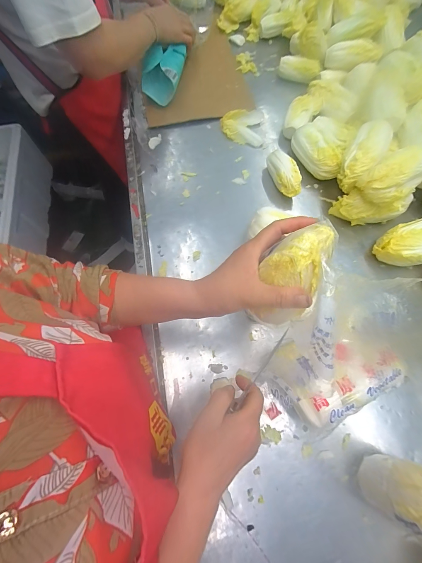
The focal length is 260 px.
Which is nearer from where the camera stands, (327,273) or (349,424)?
(327,273)

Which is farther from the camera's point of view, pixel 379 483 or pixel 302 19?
pixel 302 19

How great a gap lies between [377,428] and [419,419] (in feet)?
0.251

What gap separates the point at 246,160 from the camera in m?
0.618

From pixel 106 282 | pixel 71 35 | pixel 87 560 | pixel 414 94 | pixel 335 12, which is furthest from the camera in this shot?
pixel 335 12

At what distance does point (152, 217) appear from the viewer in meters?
0.562

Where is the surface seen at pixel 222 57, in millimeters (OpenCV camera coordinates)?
(31, -612, 725)

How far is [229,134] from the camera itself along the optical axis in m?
0.636

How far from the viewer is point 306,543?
38.0 cm

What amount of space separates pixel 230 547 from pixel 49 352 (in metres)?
0.405

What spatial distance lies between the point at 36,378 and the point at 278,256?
0.211 meters

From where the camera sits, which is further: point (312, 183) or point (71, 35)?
point (312, 183)

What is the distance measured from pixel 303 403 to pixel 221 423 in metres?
0.169

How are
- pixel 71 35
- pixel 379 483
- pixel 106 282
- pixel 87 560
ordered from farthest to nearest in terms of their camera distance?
1. pixel 71 35
2. pixel 379 483
3. pixel 106 282
4. pixel 87 560

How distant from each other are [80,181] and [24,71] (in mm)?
974

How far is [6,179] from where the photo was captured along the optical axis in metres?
1.106

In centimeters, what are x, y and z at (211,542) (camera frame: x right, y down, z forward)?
(0.1, 37.5, 38.0)

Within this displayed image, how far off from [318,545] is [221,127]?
0.808 m

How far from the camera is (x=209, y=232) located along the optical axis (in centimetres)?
55.4

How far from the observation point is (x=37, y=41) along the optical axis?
393 mm

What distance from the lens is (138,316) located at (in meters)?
0.310

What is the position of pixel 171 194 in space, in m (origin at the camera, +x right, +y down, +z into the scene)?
(-0.086, -0.192, 0.584)

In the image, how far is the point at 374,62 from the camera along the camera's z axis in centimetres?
61.2
